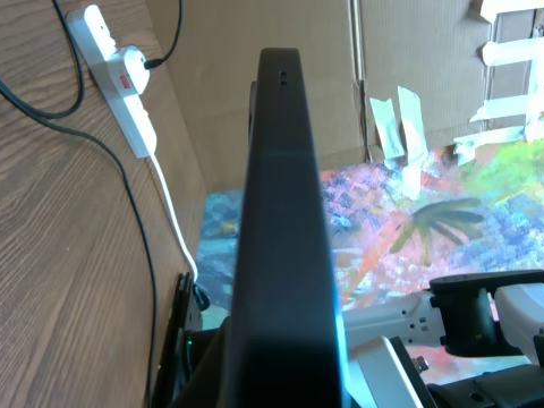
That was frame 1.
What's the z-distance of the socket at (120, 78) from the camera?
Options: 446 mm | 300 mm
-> 446 mm
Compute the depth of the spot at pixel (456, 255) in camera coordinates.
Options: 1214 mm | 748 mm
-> 1214 mm
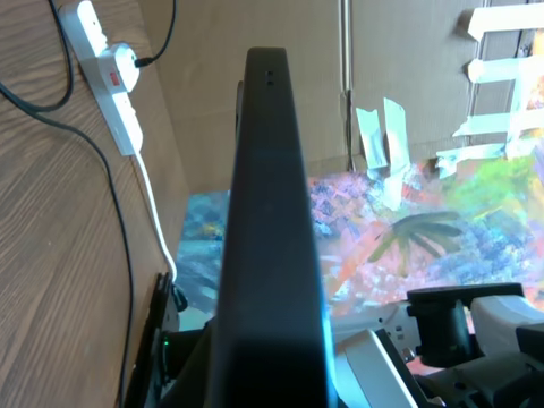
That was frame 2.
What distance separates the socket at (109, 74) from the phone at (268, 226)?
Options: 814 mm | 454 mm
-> 454 mm
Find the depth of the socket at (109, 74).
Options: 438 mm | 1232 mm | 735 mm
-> 438 mm
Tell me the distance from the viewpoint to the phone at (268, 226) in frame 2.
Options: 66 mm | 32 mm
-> 66 mm
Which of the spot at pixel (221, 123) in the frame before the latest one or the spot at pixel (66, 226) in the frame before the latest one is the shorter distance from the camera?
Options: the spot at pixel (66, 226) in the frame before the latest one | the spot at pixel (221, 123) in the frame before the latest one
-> the spot at pixel (66, 226) in the frame before the latest one
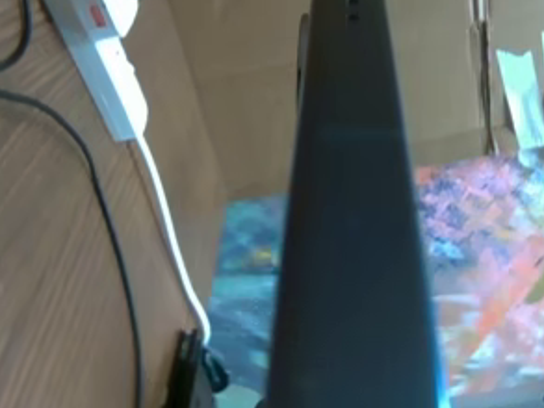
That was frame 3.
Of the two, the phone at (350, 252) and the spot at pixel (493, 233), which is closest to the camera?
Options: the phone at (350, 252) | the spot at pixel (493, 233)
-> the phone at (350, 252)
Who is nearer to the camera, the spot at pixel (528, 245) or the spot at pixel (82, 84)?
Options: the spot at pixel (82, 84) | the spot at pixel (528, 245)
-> the spot at pixel (82, 84)
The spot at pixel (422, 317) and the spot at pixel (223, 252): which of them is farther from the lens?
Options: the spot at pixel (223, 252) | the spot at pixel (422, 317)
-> the spot at pixel (223, 252)
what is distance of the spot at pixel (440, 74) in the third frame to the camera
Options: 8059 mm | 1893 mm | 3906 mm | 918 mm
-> 918 mm
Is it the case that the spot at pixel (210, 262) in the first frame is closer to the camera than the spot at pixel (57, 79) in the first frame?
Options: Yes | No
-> No
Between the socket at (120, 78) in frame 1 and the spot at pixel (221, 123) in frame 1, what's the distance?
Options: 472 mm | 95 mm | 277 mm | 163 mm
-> 472 mm
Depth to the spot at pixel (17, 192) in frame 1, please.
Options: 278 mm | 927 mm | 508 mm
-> 278 mm
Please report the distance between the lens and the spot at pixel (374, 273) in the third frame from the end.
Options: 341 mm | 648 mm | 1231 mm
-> 1231 mm
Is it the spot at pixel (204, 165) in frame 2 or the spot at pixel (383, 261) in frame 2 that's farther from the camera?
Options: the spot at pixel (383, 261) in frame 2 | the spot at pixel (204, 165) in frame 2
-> the spot at pixel (383, 261) in frame 2
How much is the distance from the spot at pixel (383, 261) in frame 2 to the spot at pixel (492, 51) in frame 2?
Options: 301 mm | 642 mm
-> 642 mm
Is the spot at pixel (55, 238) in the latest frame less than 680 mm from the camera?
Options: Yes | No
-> Yes
